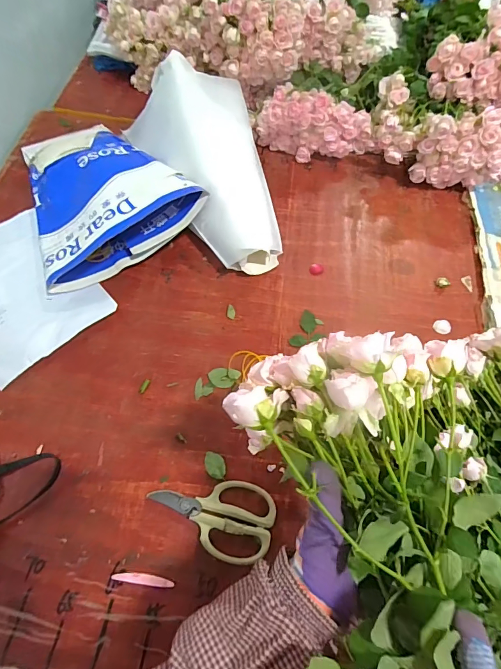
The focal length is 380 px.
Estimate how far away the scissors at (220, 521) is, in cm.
48.3
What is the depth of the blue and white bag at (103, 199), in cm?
68.3
